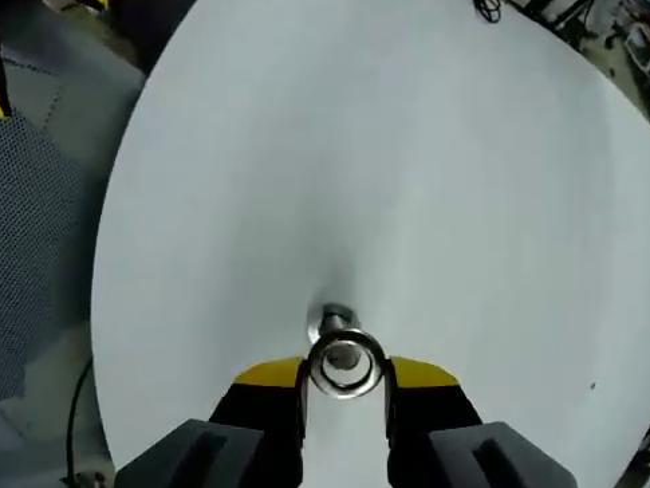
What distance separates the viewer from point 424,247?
210mm

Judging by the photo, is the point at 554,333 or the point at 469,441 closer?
the point at 469,441

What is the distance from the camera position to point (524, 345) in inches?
8.35

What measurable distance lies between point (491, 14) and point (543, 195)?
23.5 centimetres

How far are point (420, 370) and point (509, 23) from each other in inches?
16.14

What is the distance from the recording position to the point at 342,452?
20.3 centimetres

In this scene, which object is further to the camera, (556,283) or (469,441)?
(556,283)

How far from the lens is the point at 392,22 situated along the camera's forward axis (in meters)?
0.22

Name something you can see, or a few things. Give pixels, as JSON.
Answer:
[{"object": "washer", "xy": [345, 361]}]

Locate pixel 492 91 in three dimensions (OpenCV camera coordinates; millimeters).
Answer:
(166, -151, 218)

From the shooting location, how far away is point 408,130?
8.36 inches

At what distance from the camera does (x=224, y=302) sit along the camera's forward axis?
203 mm

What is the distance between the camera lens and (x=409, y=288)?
209 millimetres

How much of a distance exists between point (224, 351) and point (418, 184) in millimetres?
201

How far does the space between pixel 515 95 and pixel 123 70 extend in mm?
398

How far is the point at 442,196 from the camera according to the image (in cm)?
21.2

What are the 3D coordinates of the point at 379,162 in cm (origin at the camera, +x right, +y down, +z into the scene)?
(4.2, -6.3, 21.1)
